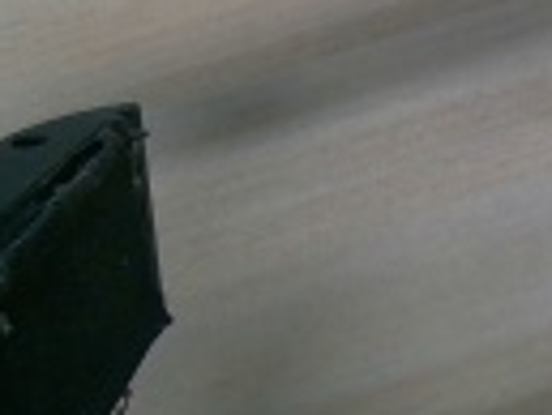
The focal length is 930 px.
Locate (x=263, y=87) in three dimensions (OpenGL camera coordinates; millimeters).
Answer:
(-1, 16, -124)

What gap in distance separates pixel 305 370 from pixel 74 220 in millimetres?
44

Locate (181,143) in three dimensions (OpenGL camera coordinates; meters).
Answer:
(-0.011, 0.008, -0.126)

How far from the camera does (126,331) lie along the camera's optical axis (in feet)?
0.31

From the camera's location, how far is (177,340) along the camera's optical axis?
0.402ft

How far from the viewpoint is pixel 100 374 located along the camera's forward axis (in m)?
0.09

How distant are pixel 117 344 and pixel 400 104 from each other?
4.6 cm

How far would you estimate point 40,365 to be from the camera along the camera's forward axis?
0.272ft

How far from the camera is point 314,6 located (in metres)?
0.12

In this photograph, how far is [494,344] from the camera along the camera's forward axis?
0.370 feet

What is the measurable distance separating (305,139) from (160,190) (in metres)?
0.02

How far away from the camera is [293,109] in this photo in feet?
0.40

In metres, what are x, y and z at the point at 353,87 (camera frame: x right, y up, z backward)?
(0.010, 0.015, -0.121)

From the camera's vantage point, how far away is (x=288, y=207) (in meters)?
0.12

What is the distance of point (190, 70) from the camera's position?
127mm
